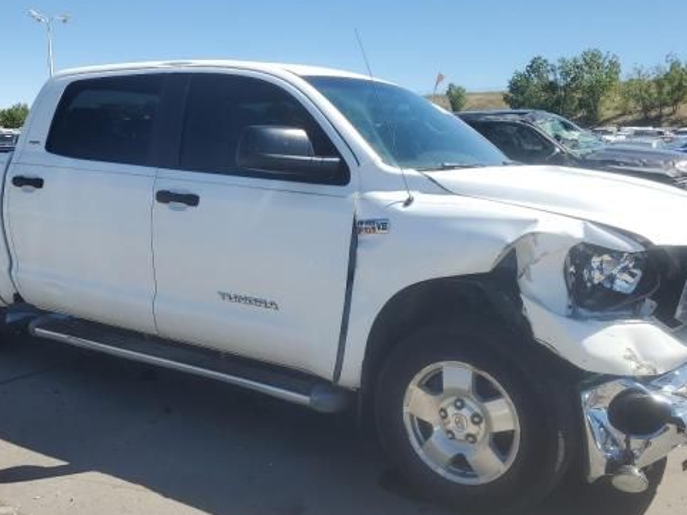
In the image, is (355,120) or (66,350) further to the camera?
(66,350)

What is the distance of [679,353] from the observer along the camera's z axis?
10.2 ft

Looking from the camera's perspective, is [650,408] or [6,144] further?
[6,144]

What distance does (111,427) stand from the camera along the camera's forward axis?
438cm

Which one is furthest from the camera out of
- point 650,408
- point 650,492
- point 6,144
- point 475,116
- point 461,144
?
point 475,116

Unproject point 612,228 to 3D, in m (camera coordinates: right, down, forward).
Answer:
(1.06, -0.11, 3.16)

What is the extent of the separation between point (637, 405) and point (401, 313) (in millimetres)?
1040

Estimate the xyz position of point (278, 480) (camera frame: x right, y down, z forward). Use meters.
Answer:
(-0.32, 1.09, 3.79)

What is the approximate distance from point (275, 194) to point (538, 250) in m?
1.33

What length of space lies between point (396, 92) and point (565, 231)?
6.27 ft

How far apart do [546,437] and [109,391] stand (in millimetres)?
2954

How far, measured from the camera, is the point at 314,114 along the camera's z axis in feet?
12.7

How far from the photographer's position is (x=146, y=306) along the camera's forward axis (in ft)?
14.1

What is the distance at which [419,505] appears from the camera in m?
3.56

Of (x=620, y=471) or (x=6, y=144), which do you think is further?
(x=6, y=144)

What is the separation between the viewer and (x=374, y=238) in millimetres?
3524

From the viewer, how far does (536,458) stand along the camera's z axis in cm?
318

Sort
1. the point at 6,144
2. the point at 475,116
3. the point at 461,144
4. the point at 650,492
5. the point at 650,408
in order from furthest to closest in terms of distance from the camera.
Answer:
the point at 475,116, the point at 6,144, the point at 461,144, the point at 650,492, the point at 650,408

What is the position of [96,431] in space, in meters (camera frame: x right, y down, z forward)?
(-1.39, 0.97, 4.31)

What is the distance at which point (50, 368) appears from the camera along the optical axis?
537 centimetres

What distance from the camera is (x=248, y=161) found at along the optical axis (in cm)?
362

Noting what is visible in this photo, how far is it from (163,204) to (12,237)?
1.38 metres

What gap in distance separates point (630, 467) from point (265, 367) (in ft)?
6.09
